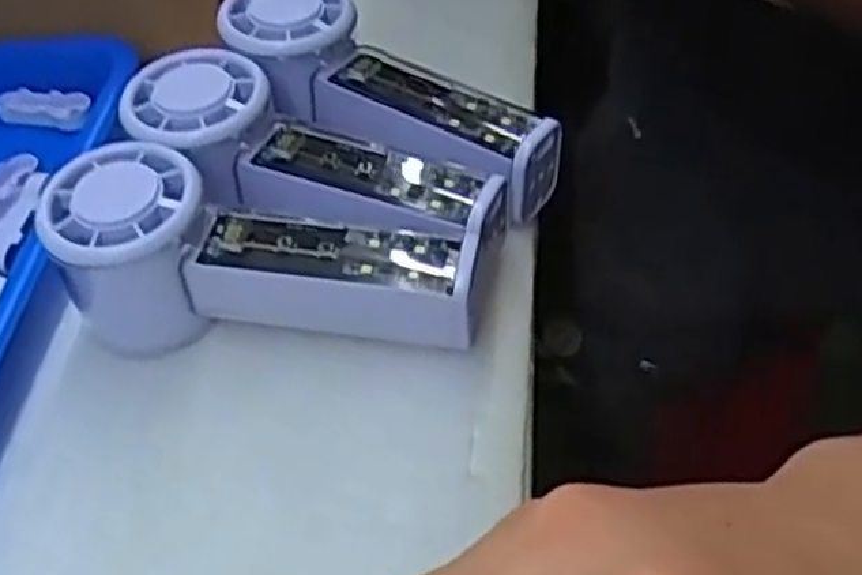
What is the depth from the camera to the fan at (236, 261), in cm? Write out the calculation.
Edge pixels: (34, 223), (495, 270)
Actual span across the view ≈ 16.4 cm
Span in pixels = √((495 - 34)² + (270 - 223)²) = 463 px
Focal length ≈ 1000 px
Distance from the camera = focal length · actual span / span in pixels = 1000 · 16.4 / 463 = 35.4 cm
